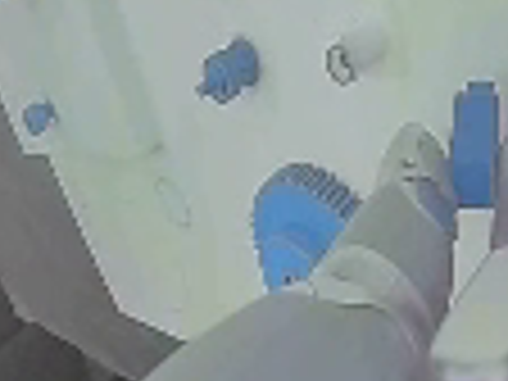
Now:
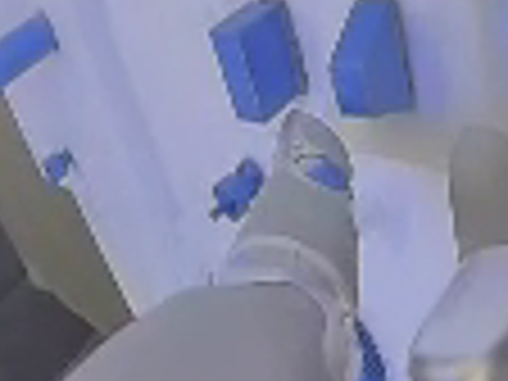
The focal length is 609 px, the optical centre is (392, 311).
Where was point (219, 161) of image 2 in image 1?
[211, 37]
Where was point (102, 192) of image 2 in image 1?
[83, 148]
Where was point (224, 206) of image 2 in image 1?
[212, 84]
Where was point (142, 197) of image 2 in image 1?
[126, 126]
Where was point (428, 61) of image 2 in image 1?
out of view
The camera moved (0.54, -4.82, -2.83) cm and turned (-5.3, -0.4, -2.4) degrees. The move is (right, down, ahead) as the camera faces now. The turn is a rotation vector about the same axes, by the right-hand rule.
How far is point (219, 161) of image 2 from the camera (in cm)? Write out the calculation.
Match in image 1: (211, 37)
Lens distortion: too large to triangulate
Depth ~ 22.4 cm
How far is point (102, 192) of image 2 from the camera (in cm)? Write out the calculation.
Match in image 1: (83, 148)
Lens distortion: too large to triangulate
Depth ~ 29.1 cm
